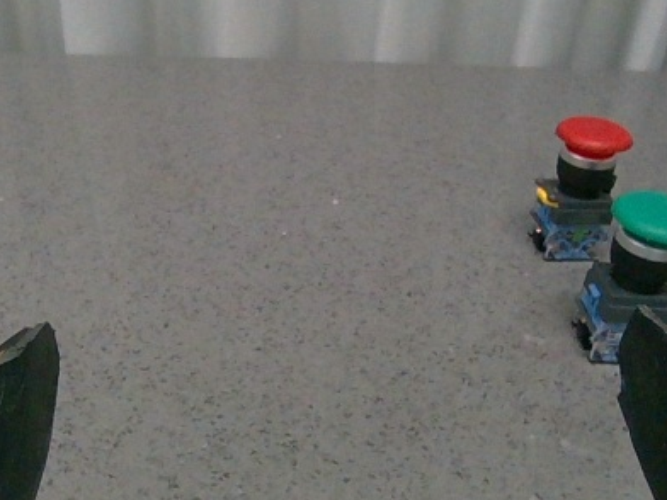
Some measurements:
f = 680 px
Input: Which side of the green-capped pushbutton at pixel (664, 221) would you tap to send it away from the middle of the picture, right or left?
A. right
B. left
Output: B
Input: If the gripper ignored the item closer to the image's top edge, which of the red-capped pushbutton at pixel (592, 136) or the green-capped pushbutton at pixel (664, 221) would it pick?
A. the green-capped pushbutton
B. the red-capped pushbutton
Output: A
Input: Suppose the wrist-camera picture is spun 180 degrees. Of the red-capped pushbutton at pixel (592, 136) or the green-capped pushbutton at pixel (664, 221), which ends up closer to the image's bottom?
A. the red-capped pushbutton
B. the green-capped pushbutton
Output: A
